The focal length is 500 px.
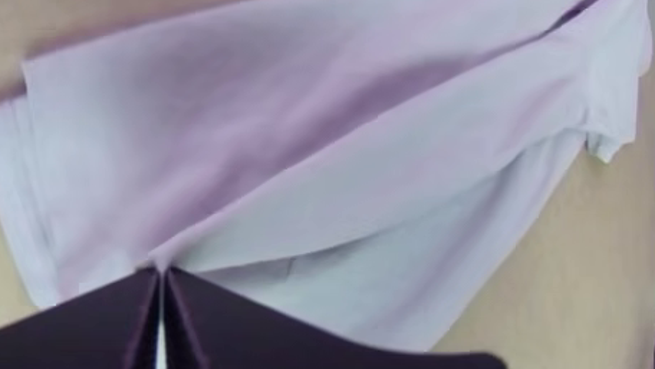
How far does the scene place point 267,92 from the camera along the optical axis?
0.234 m

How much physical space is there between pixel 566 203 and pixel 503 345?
0.474ft

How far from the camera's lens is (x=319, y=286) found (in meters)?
0.227

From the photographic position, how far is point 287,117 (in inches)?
9.12

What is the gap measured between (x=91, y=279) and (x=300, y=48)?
157 millimetres

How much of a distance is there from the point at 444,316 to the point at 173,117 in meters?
0.192

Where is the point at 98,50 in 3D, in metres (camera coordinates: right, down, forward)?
(-0.102, -0.061, 0.202)

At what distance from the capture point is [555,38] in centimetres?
37.9

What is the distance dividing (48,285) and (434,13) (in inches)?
10.73

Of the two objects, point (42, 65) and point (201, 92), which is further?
point (201, 92)

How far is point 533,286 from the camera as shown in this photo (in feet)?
1.220

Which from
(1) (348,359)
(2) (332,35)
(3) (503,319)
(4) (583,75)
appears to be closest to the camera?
(1) (348,359)

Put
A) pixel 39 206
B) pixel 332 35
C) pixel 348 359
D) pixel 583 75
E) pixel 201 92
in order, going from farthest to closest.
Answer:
pixel 583 75 → pixel 332 35 → pixel 201 92 → pixel 39 206 → pixel 348 359

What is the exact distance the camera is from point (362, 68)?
0.263 m

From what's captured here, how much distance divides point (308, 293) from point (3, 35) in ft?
0.597

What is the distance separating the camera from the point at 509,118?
335mm

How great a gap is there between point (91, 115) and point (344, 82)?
0.417 ft

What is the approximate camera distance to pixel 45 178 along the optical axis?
18.5cm

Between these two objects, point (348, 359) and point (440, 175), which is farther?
point (440, 175)

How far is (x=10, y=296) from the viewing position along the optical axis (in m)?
0.173

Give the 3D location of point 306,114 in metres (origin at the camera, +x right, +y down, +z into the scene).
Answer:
(-0.010, -0.033, 0.237)

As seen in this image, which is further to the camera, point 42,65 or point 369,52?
point 369,52

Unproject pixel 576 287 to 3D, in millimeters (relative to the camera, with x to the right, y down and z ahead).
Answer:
(241, 96, 417)
